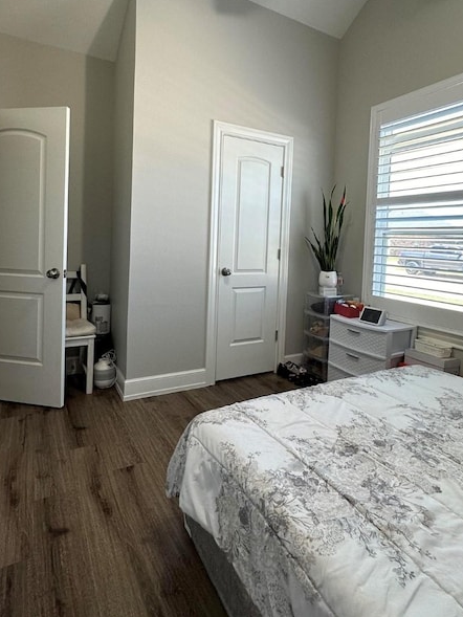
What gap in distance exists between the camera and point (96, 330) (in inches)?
118

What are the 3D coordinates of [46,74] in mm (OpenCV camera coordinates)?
(-1577, -1999, 2745)

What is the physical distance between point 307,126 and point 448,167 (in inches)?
50.9

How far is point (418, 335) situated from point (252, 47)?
8.56ft

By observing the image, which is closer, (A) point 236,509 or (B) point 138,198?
(A) point 236,509

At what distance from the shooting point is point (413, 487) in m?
1.05

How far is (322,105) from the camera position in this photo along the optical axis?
310 centimetres

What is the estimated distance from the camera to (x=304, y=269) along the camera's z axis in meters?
3.36

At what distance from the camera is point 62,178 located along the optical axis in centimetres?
229

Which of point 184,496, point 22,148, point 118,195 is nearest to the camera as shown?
point 184,496

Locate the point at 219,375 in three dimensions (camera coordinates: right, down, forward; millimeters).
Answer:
(-103, 516, 3085)

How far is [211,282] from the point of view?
112 inches

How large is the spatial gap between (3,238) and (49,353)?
852 millimetres

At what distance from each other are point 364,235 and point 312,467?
7.79 feet

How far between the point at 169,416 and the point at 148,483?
2.12ft

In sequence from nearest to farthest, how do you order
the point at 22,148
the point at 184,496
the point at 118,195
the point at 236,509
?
the point at 236,509
the point at 184,496
the point at 22,148
the point at 118,195

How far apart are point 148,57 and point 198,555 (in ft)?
9.35

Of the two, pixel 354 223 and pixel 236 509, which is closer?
pixel 236 509

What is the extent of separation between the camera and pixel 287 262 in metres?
3.22

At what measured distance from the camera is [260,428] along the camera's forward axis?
1.28m

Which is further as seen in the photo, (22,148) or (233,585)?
(22,148)

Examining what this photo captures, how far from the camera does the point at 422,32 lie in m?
2.33

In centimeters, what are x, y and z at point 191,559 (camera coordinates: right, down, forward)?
(-16, 93, 153)
